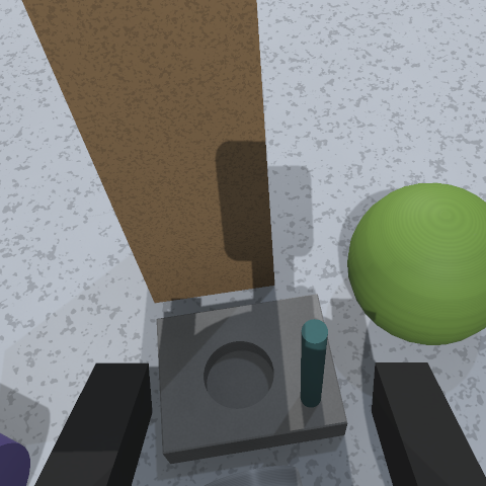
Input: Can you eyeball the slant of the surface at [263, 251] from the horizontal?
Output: 90°
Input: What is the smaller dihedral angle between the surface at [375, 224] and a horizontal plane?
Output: 50°
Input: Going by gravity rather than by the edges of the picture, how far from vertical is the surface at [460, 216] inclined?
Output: 81°
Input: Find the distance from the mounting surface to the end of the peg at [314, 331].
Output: 0.05 m
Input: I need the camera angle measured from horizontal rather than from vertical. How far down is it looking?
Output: 56°
